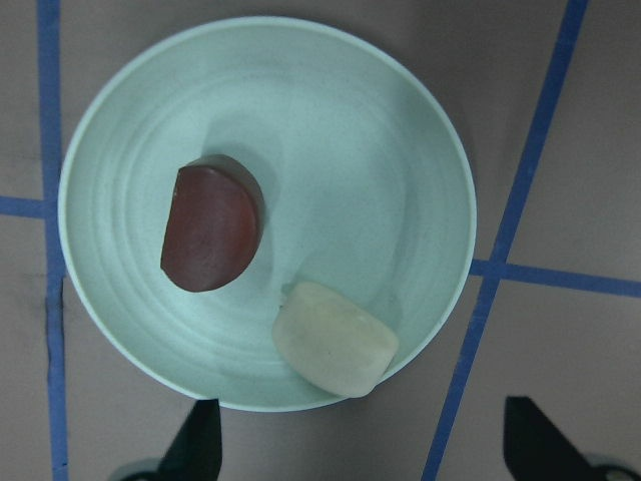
Prompt: I'd like to know the distance between the spot at pixel (x=535, y=183) and the spot at pixel (x=332, y=350). Give it in cm. Number only.
Response: 13.8

Prompt: Any idea how far the spot at pixel (x=490, y=28) is from the spot at pixel (x=573, y=134)? Give it in cm. Number only.
Response: 7.0

Prompt: Estimate how far from the lens the spot at pixel (x=535, y=183) is. Give it in cm. Number only.
Response: 24.6

Prompt: how far away is the spot at pixel (x=231, y=380) from the camera in this shot
Give it in cm. Number only.
Response: 26.3

Prompt: Depth estimate for the spot at pixel (x=373, y=318), please. Give it in cm. Number only.
Response: 24.5

Prompt: Along the viewing direction, how far away is the spot at pixel (x=332, y=350)? Give it in cm. Number only.
Response: 22.1

Prompt: What's the distance from my viewpoint to the spot at pixel (x=605, y=257)? Give it in cm. Number only.
Response: 26.2

Prompt: distance from the spot at pixel (x=373, y=318) to the spot at pixel (x=605, y=257)? Give it in cm. Number only.
Response: 13.8

